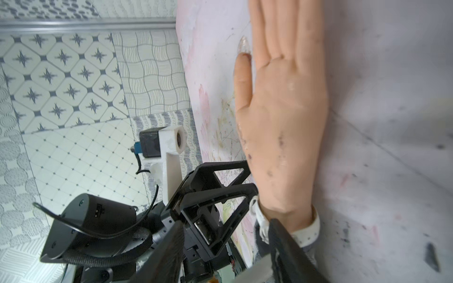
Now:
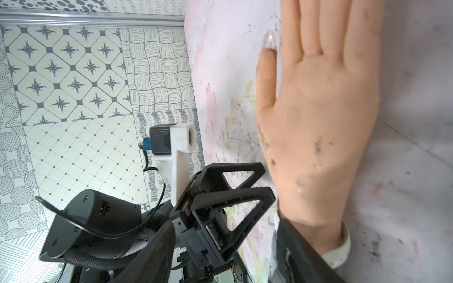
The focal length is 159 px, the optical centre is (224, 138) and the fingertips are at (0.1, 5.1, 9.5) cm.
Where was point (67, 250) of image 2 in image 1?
[65, 250]
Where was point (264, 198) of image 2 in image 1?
[248, 194]
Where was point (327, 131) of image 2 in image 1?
[287, 127]
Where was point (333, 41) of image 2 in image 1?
[288, 47]
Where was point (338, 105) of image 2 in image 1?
[294, 103]
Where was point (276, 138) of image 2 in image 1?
[251, 135]
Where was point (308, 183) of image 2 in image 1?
[276, 174]
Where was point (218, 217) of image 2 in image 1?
[207, 214]
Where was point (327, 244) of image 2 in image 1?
[299, 227]
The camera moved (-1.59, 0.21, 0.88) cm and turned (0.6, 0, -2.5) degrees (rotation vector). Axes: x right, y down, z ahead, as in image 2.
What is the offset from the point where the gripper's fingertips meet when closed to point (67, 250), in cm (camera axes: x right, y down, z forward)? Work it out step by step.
Same point in image 1: (65, 250)
Lens distortion: small
Without the rotation = (65, 250) rotated by (-0.6, 0, 2.5) degrees = (59, 245)
Shift in x = 59 - 67 = -8 px, too small to triangulate
Estimated depth ≈ 13.7 cm
Right of the camera ≈ -13.6 cm
Down from the camera ≈ 9.0 cm
From the fingertips = (right, down, depth) - fingertips = (-13.6, 9.0, 13.7) - (0.1, 5.1, 9.5) = (-13.7, 3.9, 4.2) cm
Between the fingers? no
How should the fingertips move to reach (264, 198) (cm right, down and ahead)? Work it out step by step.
Same point in image 1: (248, 194)
Lens distortion: small
Without the rotation = (248, 194) rotated by (-0.6, 0, 2.5) degrees = (246, 197)
Shift in x = 246 - 264 = -18 px
Pixels from centre = 246 - 224 = 22 px
Depth = (focal length · move right - pixels from centre · move ahead) / shift = (159 · (-1.59) - 22 · 0.88) / (-18) = (-252.81 - 19.36) / (-18) = -272.17 / (-18) = 15.1 cm
Right of the camera ≈ 3.8 cm
Down from the camera ≈ 5.3 cm
From the fingertips = (right, down, depth) - fingertips = (3.8, 5.3, 15.1) - (0.1, 5.1, 9.5) = (3.7, 0.2, 5.6) cm
Between the fingers? no
